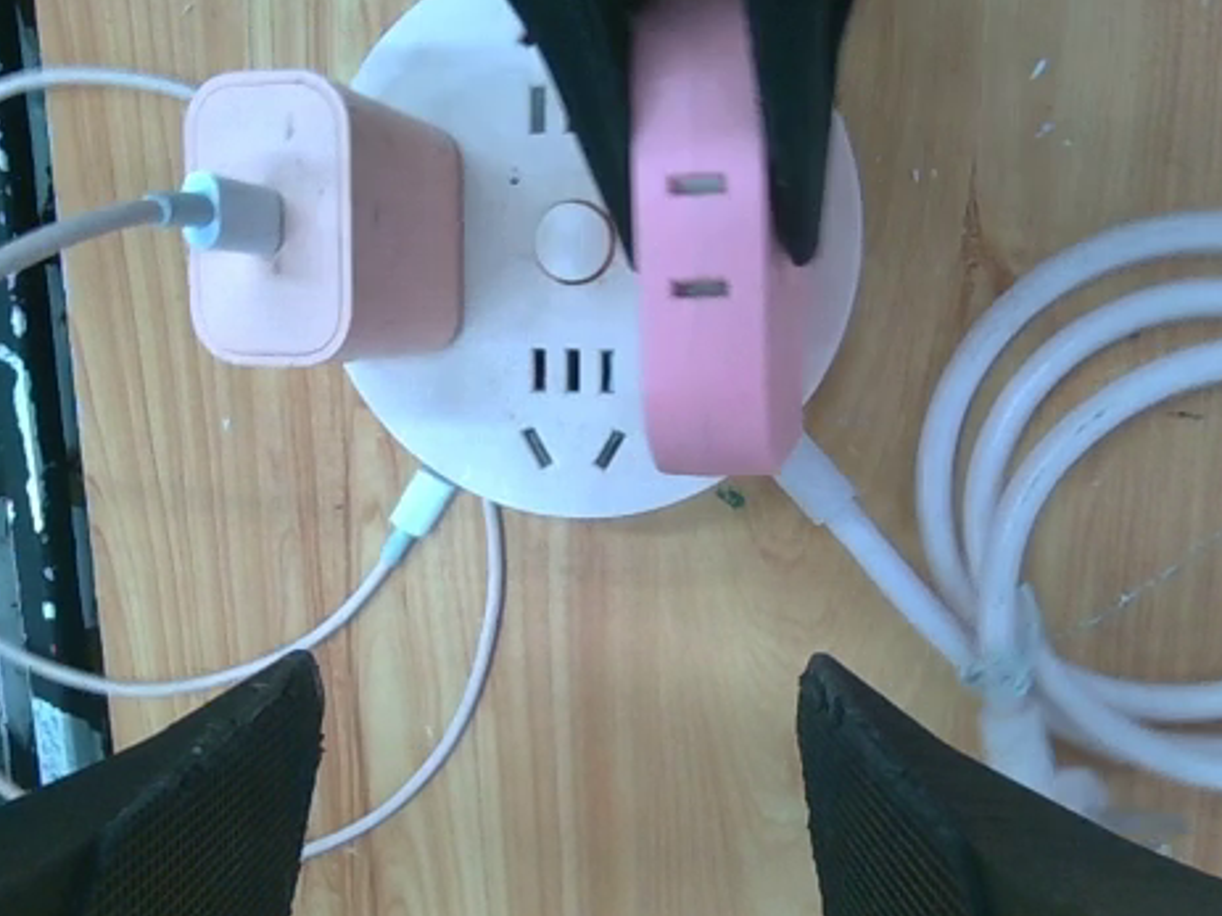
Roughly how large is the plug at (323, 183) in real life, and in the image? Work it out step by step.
Real size ≈ 4.0 cm
Edges: (323, 77), (323, 360)
Size in pixels = 360 − 77 = 283 px
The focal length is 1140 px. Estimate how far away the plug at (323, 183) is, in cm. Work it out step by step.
Distance = focal length × real size ÷ size in pixels = 1140 × 4.0 ÷ 283 = 16.1 cm
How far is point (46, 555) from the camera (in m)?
0.279
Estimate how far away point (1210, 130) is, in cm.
20.3
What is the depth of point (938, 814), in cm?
9.1
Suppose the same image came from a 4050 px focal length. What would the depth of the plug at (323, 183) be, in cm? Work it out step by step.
Distance = focal length × real size ÷ size in pixels = 4050 × 4.0 ÷ 283 = 57.2 cm
